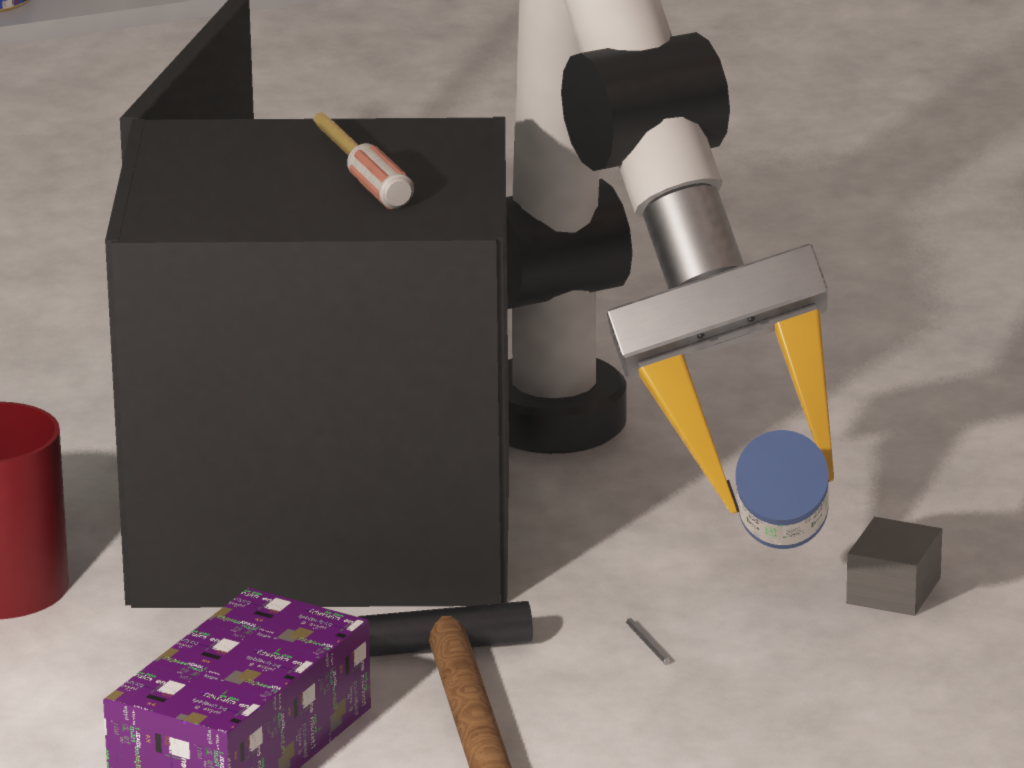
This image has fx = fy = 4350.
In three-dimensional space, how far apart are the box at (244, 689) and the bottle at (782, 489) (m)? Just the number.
0.36
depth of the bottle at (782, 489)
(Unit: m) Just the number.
2.71
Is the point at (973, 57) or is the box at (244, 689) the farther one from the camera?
point at (973, 57)
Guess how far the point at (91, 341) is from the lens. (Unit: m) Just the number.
3.23
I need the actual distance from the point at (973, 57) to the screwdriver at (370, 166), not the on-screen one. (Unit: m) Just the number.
1.07
